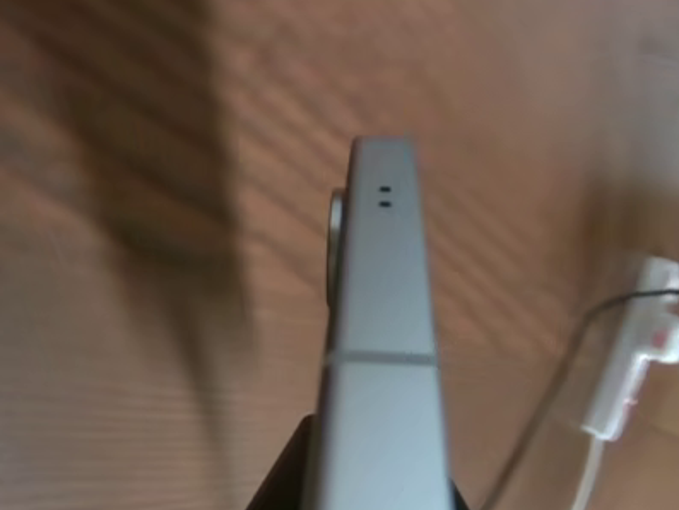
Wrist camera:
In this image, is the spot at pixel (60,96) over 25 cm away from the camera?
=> no
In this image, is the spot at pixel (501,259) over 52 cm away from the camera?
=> no
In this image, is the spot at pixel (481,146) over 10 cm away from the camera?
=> yes
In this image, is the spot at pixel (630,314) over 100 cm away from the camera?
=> no
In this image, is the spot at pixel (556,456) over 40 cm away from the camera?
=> yes
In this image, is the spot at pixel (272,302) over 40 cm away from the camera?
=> no
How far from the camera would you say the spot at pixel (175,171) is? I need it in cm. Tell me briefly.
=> I'd say 16.5 cm.
